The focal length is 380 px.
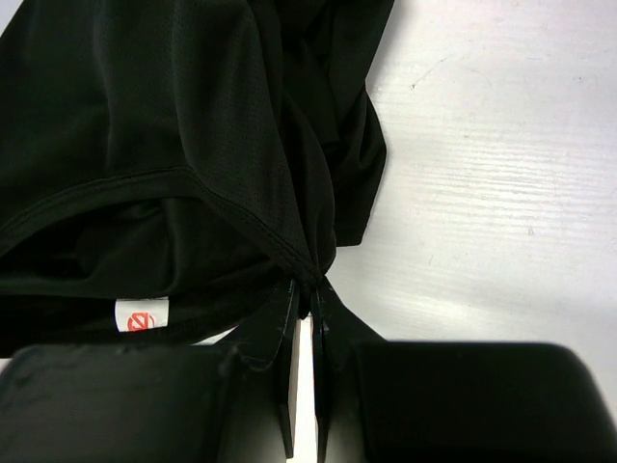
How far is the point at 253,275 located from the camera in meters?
0.185

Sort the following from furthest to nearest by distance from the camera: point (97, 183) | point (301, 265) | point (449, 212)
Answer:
point (449, 212)
point (97, 183)
point (301, 265)

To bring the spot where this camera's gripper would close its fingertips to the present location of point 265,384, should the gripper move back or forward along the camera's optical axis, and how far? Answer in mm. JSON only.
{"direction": "back", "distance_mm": 89}

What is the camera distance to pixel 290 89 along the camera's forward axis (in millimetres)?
182

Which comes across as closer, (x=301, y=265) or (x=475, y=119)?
(x=301, y=265)

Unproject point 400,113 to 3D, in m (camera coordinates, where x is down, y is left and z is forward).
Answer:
(-0.060, -0.049, 0.195)

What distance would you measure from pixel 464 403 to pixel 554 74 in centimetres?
20.3

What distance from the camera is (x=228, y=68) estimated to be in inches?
5.48

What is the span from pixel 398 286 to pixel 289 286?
0.094 m

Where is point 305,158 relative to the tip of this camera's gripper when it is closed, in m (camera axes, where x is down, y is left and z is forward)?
(-0.050, 0.000, 0.009)

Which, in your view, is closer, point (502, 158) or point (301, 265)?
point (301, 265)

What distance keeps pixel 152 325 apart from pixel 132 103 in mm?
117

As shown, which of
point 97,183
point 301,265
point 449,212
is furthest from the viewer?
point 449,212

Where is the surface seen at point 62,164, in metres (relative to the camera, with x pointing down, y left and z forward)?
(-0.031, 0.115, 0.178)

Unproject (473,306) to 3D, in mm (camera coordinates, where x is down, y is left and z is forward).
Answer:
(40, -88, 197)

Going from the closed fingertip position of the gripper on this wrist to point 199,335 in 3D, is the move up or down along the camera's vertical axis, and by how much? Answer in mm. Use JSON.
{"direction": "down", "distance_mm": 34}

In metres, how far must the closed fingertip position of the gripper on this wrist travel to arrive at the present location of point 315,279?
0.019

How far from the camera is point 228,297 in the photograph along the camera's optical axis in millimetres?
195

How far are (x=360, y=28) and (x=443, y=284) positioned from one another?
0.450 feet

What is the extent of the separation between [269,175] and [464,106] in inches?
4.47

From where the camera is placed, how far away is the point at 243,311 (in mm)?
191

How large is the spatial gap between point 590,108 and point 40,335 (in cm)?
31.2

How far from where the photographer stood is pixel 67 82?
0.188 meters

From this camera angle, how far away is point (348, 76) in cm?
18.9

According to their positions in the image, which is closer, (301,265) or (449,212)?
(301,265)

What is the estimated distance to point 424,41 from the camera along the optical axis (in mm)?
190

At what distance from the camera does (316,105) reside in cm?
18.4
